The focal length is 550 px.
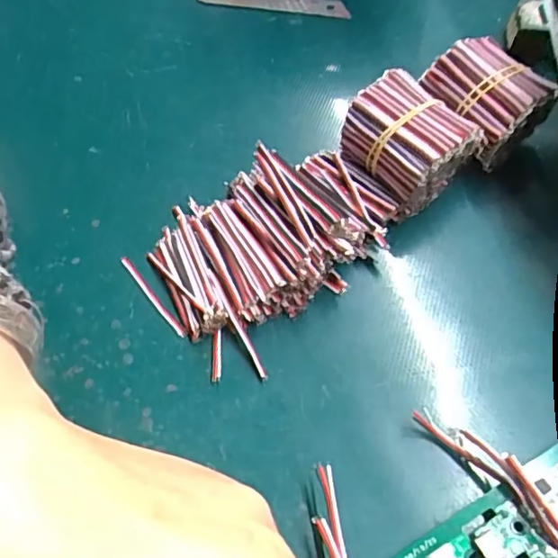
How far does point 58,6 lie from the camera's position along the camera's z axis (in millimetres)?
339

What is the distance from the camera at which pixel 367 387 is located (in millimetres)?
210

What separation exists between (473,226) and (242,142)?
0.385 feet

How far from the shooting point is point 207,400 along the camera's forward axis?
20.9cm

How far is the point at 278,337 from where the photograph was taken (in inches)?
8.77

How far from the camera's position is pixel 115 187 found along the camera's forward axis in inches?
10.54

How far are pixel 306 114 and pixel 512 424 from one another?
0.599 feet

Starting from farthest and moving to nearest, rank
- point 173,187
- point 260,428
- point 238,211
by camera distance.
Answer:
1. point 173,187
2. point 238,211
3. point 260,428

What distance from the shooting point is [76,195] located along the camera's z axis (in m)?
0.27

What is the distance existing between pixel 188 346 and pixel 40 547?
115 millimetres

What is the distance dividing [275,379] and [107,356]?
0.07 metres

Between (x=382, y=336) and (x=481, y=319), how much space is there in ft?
0.14

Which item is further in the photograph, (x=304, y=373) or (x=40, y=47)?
(x=40, y=47)

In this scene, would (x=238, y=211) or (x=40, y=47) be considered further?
(x=40, y=47)

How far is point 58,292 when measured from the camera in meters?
0.24

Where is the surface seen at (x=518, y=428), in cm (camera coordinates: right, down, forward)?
(8.6, 5.4, 19.9)

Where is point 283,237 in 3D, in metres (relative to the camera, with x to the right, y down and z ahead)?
(0.002, -0.017, 0.220)

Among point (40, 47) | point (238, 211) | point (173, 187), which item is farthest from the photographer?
point (40, 47)

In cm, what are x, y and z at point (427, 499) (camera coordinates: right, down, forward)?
(5.0, 7.5, 18.8)

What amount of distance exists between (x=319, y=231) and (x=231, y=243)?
37 mm

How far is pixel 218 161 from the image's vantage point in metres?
0.27

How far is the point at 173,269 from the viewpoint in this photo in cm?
23.3

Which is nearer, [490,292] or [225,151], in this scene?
[490,292]
